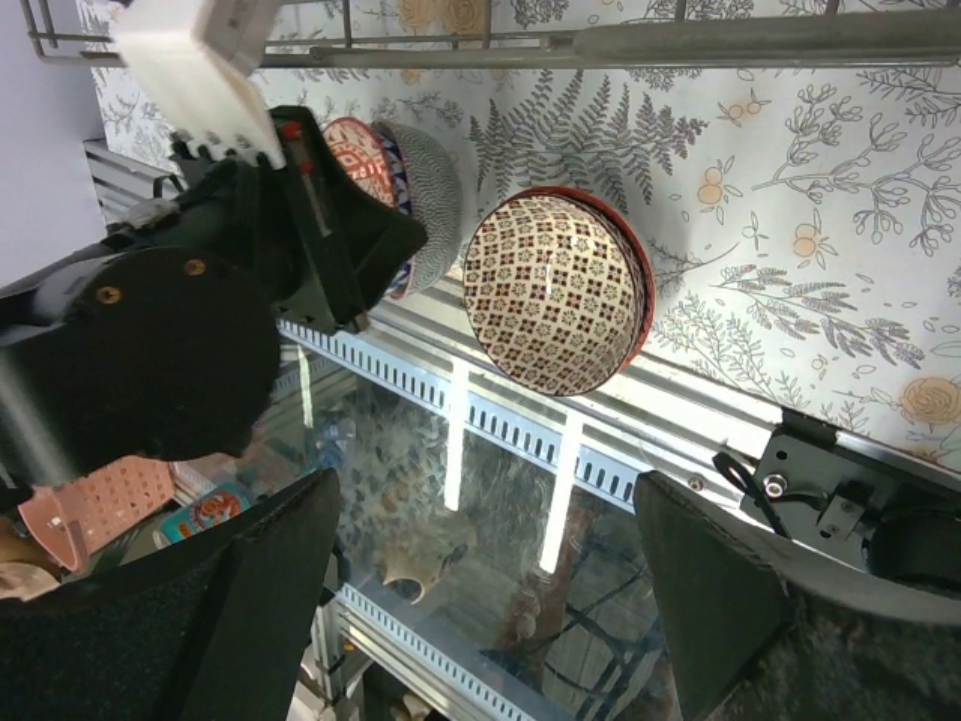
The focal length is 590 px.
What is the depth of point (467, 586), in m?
0.61
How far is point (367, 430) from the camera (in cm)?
60.4
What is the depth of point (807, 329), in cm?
32.9
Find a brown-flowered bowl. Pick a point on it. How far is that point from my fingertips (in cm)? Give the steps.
Where the fingertips would meet: at (483, 441), depth: about 14.9 cm
Brown-flowered bowl: at (556, 286), depth: about 32.1 cm
Ahead = object depth - fingertip depth = 32.1 - 14.9 = 17.2 cm
Right of the fingertips: about 3.9 cm
Down from the fingertips: about -6.3 cm
Distance = sqrt(ahead^2 + right^2 + down^2) = sqrt(17.2^2 + 3.9^2 + (-6.3)^2) = 18.7 cm
